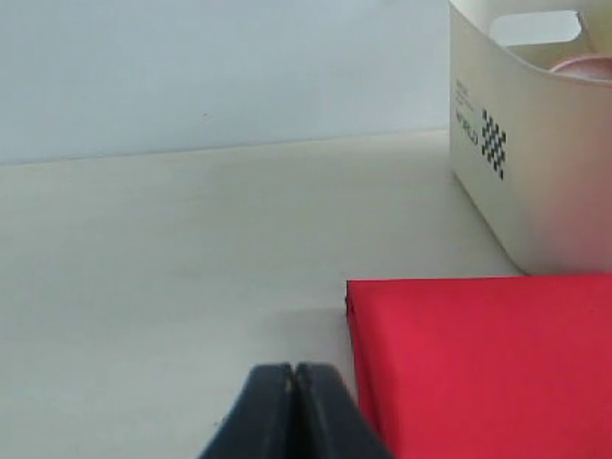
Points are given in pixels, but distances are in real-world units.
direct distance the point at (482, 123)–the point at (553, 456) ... 25.0 centimetres.
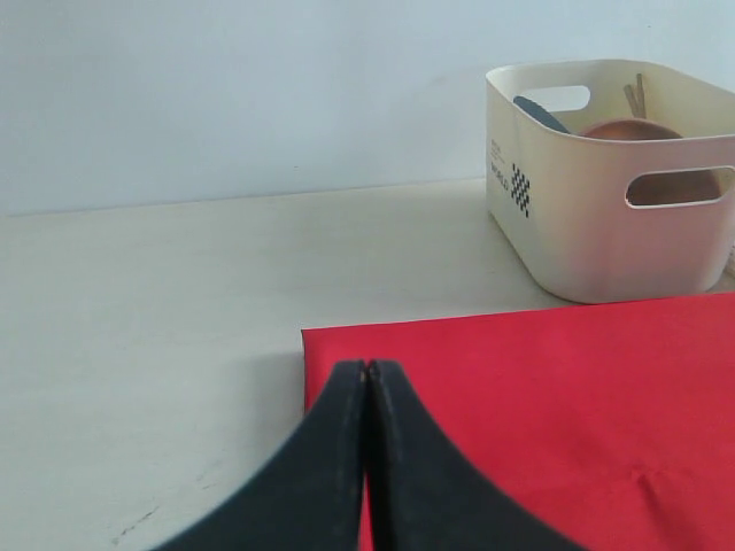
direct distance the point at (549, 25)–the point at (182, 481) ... 57.1 centimetres.
